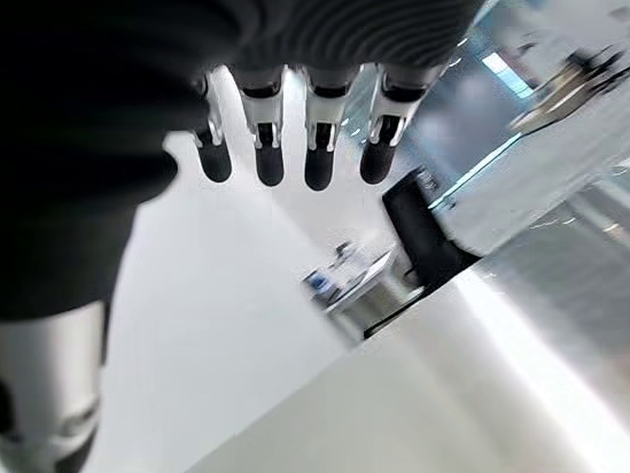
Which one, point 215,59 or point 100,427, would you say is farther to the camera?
point 100,427

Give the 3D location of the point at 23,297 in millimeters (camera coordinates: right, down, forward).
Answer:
(-42, 9, 50)

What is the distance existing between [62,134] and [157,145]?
0.013m

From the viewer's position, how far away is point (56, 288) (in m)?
0.052

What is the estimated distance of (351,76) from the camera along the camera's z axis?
133 mm

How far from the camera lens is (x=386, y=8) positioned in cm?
7.3

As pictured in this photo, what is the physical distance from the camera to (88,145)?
0.162 feet

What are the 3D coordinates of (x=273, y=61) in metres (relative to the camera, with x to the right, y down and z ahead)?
(-0.010, -0.041, 0.085)

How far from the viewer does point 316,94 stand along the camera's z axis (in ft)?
0.497

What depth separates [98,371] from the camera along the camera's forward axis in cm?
6.2

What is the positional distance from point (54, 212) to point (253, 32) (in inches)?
1.67

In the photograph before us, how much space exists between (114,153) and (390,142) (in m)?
0.133

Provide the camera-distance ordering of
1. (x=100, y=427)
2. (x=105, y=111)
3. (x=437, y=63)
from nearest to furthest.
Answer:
(x=105, y=111), (x=437, y=63), (x=100, y=427)

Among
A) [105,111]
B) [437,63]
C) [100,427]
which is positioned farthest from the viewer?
[100,427]

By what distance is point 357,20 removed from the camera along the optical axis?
0.075 m

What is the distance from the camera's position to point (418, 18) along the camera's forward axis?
0.076 metres

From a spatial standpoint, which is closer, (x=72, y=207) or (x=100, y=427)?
(x=72, y=207)

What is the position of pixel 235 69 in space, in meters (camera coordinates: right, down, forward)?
(-0.024, -0.050, 0.109)

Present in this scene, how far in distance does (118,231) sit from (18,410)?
3.1 cm

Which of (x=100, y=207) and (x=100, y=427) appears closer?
(x=100, y=207)

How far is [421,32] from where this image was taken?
80 mm

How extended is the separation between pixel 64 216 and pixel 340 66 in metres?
0.068

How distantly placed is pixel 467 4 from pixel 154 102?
0.064m
